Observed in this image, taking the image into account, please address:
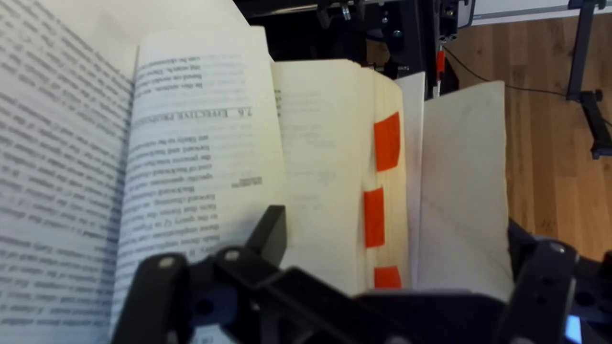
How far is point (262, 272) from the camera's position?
101 mm

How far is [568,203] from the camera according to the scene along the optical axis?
1.850 m

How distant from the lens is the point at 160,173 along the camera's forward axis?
0.152 meters

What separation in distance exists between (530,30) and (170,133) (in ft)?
9.607

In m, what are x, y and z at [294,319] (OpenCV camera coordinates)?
(-0.003, 0.036, 0.087)

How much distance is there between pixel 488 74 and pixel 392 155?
101.34 inches

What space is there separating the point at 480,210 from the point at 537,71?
2.625 m

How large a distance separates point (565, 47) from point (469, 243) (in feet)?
9.146

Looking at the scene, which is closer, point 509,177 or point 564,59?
point 509,177

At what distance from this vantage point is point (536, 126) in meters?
2.098

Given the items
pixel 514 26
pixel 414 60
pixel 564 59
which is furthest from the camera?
pixel 514 26

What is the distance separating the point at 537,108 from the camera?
2.150 metres

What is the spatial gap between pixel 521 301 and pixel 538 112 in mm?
2485

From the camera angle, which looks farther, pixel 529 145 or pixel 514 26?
pixel 514 26

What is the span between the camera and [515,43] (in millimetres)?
2416

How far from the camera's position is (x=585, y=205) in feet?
5.963

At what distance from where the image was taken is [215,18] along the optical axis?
0.278 meters

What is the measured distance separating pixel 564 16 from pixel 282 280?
120.89 inches

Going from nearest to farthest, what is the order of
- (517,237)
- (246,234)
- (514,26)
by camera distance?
1. (517,237)
2. (246,234)
3. (514,26)

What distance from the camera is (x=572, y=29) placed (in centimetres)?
231.9

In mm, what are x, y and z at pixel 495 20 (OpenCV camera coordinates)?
(1344, -1104, 2528)

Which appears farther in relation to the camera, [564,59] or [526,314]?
[564,59]

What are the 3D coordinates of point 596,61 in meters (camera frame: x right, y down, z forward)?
(1.685, -0.653, 2.054)
